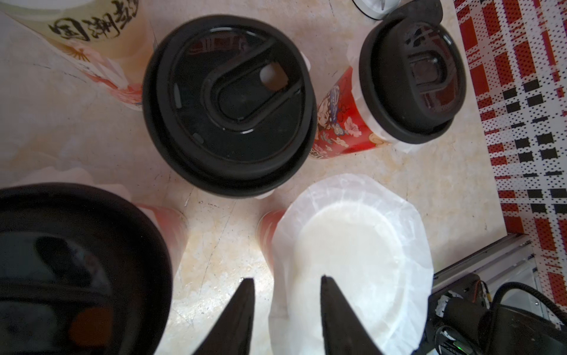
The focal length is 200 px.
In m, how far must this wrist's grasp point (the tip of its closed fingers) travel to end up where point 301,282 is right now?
0.014

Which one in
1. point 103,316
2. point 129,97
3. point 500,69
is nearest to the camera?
point 103,316

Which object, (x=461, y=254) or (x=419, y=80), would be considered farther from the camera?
(x=461, y=254)

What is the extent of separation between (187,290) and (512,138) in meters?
0.726

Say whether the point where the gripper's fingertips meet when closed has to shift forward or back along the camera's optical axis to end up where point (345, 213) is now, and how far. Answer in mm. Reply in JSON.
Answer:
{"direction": "forward", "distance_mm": 22}

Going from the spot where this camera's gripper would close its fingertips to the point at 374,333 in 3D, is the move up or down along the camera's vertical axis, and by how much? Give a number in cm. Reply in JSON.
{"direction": "down", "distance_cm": 3.9}

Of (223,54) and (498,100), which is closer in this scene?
(223,54)

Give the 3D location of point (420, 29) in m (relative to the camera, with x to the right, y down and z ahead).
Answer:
(0.093, -0.094, 0.137)

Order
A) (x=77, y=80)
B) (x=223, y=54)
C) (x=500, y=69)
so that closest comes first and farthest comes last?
1. (x=223, y=54)
2. (x=77, y=80)
3. (x=500, y=69)

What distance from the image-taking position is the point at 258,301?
263 mm

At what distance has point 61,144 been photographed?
21.4cm

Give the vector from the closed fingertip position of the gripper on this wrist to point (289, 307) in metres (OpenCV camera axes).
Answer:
(0.001, 0.013, 0.007)

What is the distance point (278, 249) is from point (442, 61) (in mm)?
165

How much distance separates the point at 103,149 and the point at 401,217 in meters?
0.302

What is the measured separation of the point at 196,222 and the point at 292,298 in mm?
185

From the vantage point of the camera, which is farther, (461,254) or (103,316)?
(461,254)

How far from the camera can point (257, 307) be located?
10.29 inches

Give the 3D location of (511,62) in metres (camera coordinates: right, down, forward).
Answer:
(0.513, -0.241, 0.453)

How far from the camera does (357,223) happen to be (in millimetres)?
120

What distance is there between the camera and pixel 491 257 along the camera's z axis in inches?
16.56

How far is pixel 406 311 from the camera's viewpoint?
12.6 centimetres

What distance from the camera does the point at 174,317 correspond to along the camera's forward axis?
0.231 m

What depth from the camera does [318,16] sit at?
1.117ft

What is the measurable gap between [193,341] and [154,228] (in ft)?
0.723

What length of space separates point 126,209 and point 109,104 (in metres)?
0.221

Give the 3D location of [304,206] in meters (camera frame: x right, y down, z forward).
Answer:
(0.010, 0.016, 0.109)

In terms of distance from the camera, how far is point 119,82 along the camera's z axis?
0.573ft
